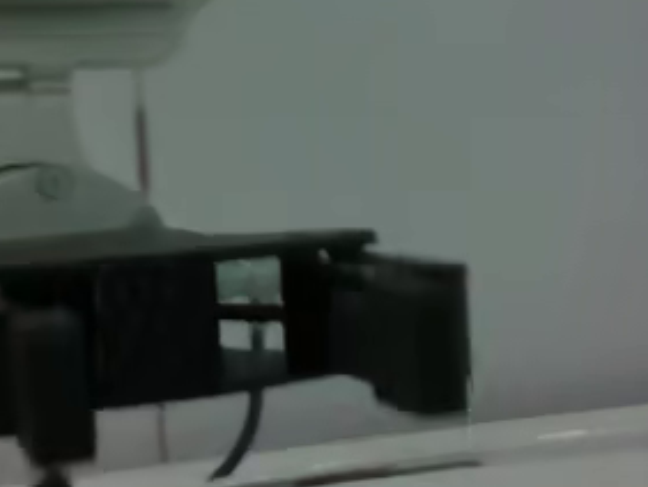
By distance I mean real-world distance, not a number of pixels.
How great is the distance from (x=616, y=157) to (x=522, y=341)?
0.408ft

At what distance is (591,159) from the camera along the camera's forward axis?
833mm

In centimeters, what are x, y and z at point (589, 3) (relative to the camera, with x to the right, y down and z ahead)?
(15.3, -13.9, 80.7)

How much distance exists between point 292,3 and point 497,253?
19.7 centimetres

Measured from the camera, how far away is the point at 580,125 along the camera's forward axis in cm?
82.6

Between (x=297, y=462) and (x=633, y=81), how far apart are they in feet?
0.97

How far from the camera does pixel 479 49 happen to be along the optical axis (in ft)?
2.62

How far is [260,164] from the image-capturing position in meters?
0.79

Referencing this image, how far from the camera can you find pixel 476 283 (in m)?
0.84

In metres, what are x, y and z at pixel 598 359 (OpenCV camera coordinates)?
(0.168, 0.071, 0.869)

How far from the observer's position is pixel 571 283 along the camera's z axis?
0.85m

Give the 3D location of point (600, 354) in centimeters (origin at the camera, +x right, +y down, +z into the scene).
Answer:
(16.9, 6.8, 86.8)

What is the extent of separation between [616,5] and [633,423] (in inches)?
9.73

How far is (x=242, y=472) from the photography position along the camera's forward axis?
0.80 m

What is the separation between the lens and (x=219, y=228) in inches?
31.14

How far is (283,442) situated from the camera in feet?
2.73

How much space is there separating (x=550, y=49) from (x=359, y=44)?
114 millimetres

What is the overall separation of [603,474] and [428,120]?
21.8 cm
